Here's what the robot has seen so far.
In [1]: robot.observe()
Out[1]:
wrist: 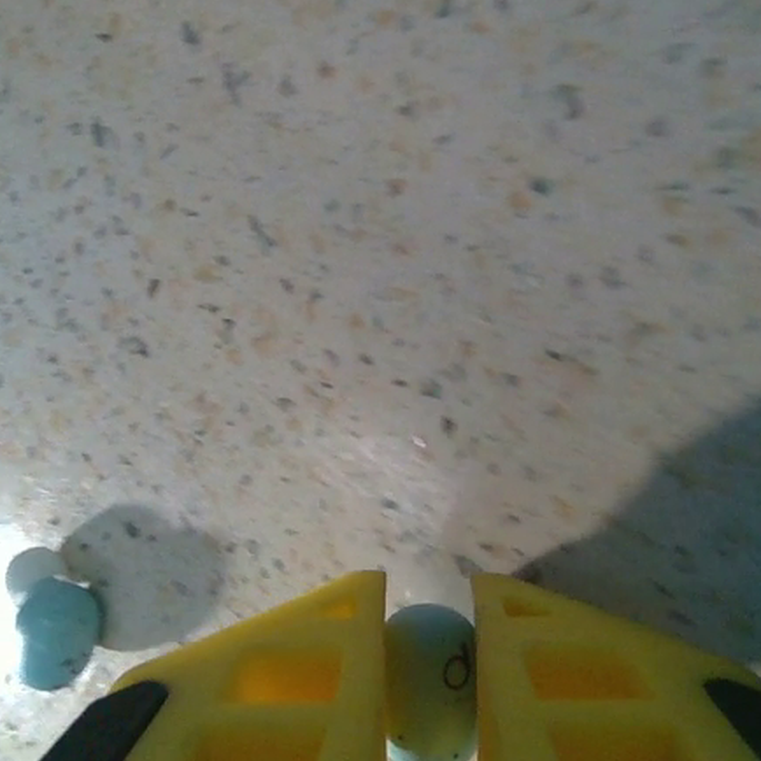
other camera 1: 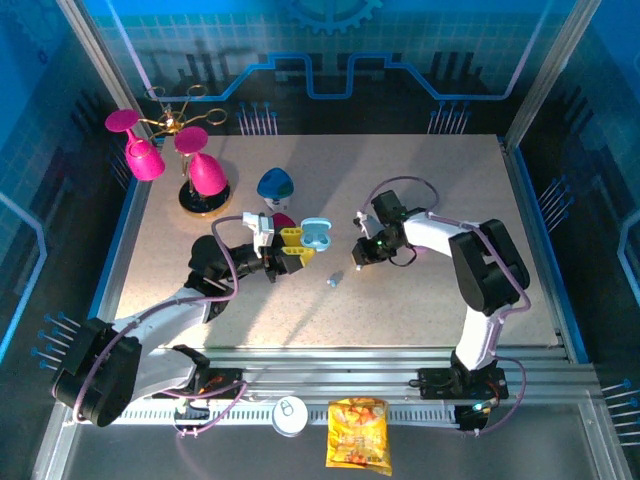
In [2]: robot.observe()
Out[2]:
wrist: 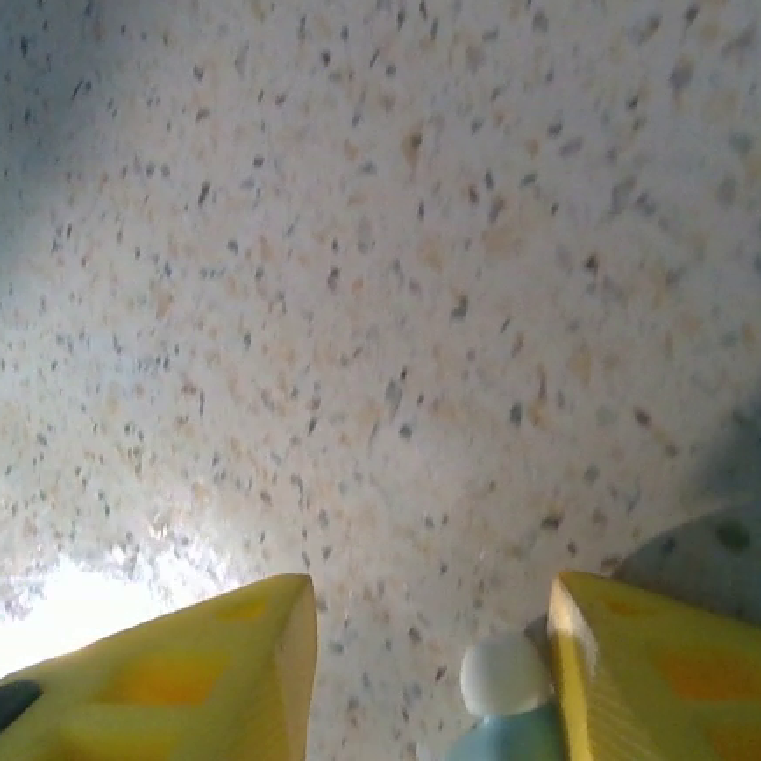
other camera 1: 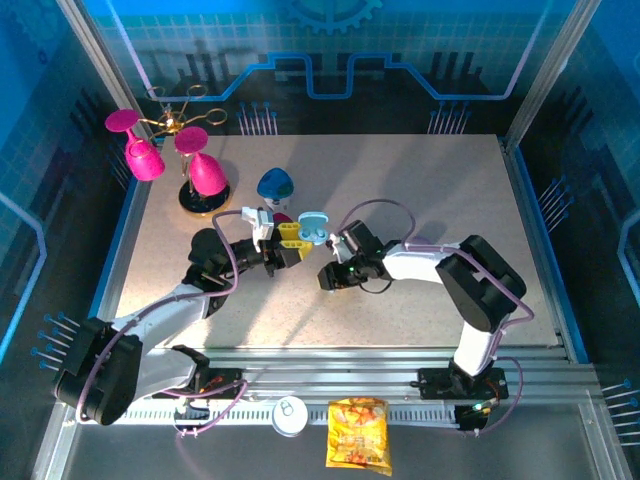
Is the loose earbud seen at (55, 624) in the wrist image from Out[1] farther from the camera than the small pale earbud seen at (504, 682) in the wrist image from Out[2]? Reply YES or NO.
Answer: YES.
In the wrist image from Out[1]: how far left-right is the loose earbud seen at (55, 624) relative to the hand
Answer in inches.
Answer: left: 2.9
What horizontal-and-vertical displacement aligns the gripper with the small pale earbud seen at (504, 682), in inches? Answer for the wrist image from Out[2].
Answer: right: 0.4, down: 0.4
